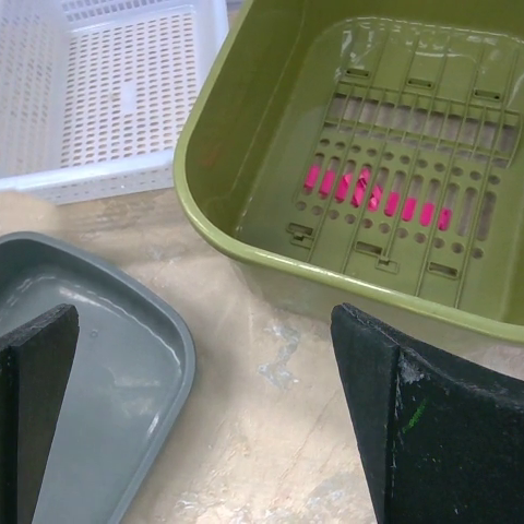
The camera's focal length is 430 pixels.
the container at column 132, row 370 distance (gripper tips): 281 millimeters
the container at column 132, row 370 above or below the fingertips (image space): below
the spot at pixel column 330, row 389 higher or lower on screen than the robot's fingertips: lower
